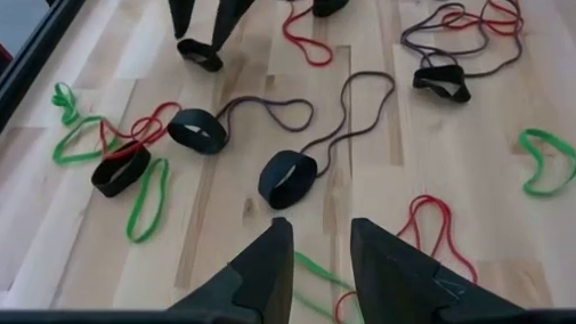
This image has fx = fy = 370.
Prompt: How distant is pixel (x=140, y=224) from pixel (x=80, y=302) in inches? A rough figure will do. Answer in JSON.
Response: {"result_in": 3}

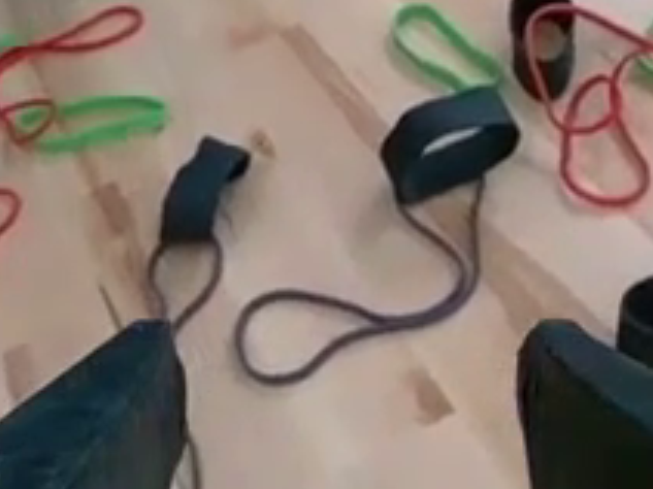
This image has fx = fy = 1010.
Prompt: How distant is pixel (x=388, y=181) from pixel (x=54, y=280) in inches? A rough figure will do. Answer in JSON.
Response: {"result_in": 5}

